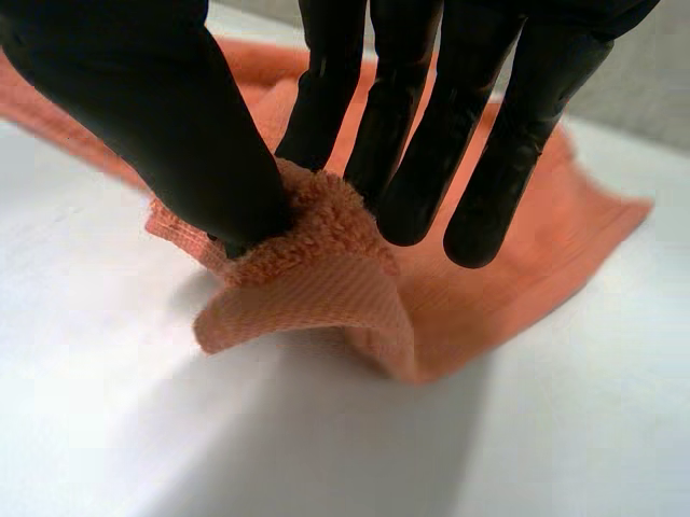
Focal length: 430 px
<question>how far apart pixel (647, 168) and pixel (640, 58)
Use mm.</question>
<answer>201mm or so.</answer>
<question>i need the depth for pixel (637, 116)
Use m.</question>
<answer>The depth is 0.566m.</answer>
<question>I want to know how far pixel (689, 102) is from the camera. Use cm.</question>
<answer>It's roughly 53.4cm from the lens.</answer>
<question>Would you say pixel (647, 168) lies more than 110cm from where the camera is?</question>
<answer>No</answer>
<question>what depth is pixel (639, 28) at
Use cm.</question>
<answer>Estimated at 52.9cm.</answer>
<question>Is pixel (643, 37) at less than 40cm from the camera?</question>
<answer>No</answer>
